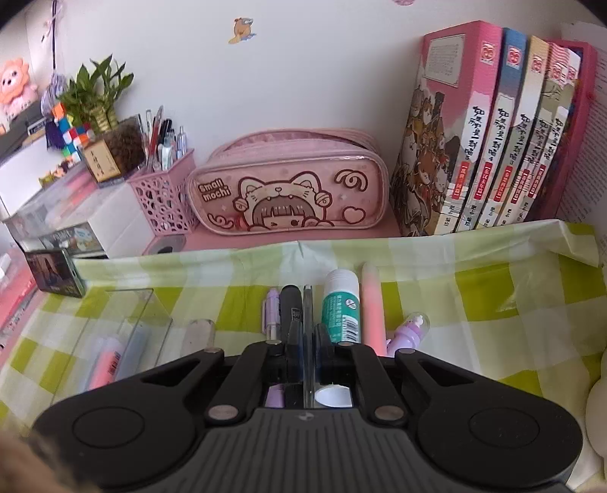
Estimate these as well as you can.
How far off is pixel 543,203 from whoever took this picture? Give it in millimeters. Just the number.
218
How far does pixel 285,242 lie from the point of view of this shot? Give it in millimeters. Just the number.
280
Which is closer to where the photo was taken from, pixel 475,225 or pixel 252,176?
pixel 475,225
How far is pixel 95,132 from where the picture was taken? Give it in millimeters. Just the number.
273
